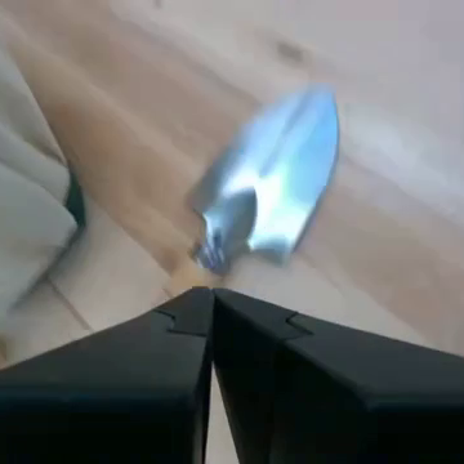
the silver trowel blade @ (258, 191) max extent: 71 mm.
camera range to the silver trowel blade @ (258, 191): 165 mm.
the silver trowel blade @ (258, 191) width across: 41 mm.
